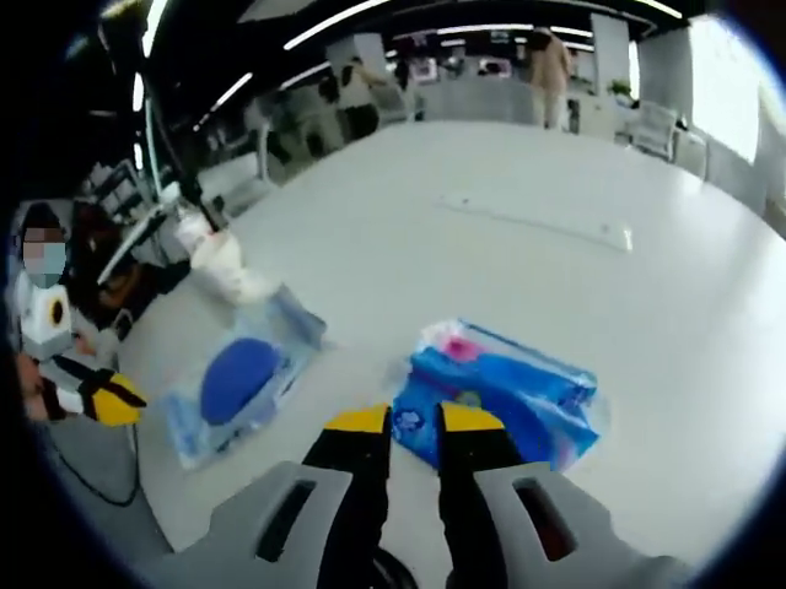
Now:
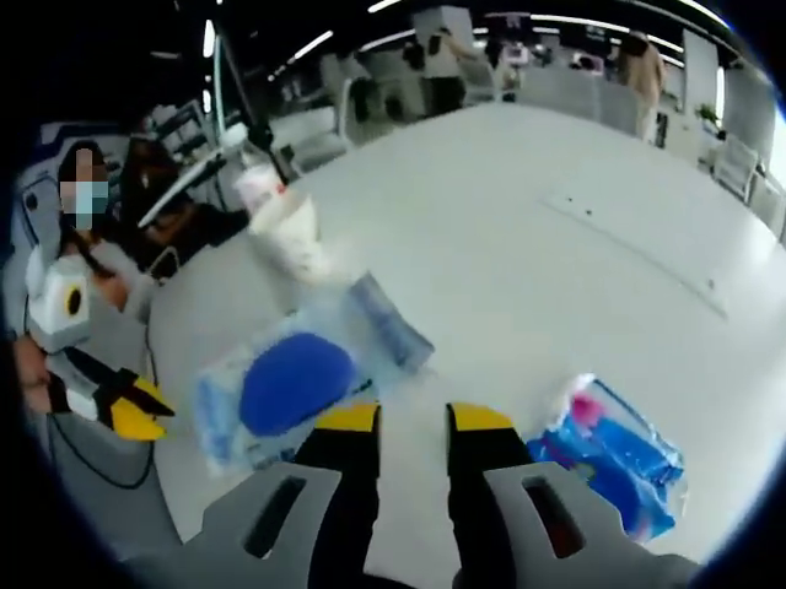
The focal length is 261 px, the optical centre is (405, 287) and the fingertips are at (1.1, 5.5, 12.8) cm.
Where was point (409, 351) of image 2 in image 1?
[311, 331]
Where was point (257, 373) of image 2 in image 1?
[210, 377]
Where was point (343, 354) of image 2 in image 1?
[269, 345]
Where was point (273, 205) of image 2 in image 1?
[206, 245]
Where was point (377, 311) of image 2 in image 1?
[289, 308]
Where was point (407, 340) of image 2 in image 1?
[309, 323]
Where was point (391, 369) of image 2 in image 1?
[302, 348]
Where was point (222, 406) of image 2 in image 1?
[188, 411]
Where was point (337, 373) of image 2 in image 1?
[265, 361]
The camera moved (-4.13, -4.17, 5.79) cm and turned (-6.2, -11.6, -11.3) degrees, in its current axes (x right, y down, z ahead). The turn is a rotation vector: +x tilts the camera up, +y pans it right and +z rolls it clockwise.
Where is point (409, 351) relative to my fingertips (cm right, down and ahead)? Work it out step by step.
Match in image 1: (311, 331)
Lens distortion: small
With the camera's turn undone = (311, 331) rotated by (6.2, 11.6, 11.3) degrees = (364, 288)
Disparity in y = 288 − 351 = -63 px
Pixels from centre = 288 − 287 = 1 px
Depth = (focal length × move down − pixels from centre × move ahead) / disparity = (261 × (-4.17) − 1 × 5.79) / (-63) = (-1088.37 − 5.79) / (-63) = -1094.16 / (-63) = 17.4 cm
Right of the camera = (x − centre x) × depth / focal length = (409 − 405) × 17.4 / 261 = 0.3 cm
Down from the camera = (y − centre y) × depth / focal length = (351 − 287) × 17.4 / 261 = 4.3 cm
Offset = (right, down, depth) − fingertips = (0.3, 4.3, 17.4) − (1.1, 5.5, 12.8) = (-0.8, -1.2, 4.6) cm
Between the fingers? no
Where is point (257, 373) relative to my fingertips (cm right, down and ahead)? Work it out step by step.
Match in image 1: (210, 377)
Lens distortion: noticeable, but triangulation still works here
With the camera's turn undone = (210, 377) rotated by (6.2, 11.6, 11.3) degrees = (276, 309)
Disparity in y = 309 − 373 = -64 px
Pixels from centre = 309 − 287 = 22 px
Depth = (focal length × move down − pixels from centre × move ahead) / disparity = (261 × (-4.17) − 22 × 5.79) / (-64) = (-1088.37 − 127.38) / (-64) = -1215.75 / (-64) = 19.0 cm
Right of the camera ≈ -12.7 cm
Down from the camera ≈ 7.4 cm
Offset = (right, down, depth) − fingertips = (-12.7, 7.4, 19.0) − (1.1, 5.5, 12.8) = (-13.8, 1.9, 6.2) cm
Between the fingers? no
